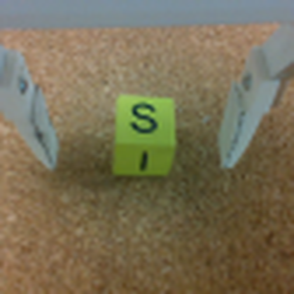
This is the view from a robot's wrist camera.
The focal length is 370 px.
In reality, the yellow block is 3 centimetres wide.
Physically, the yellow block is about 5 centimetres in length.
